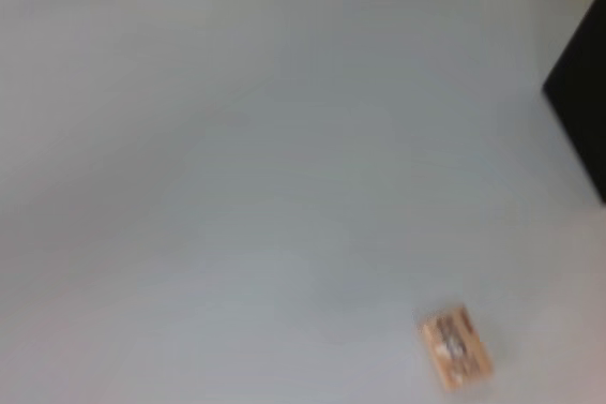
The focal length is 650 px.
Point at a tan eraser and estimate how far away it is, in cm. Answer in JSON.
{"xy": [451, 337], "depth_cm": 28.5}
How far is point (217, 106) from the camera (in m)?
0.336
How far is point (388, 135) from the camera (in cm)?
33.1
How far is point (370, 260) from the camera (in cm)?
30.6
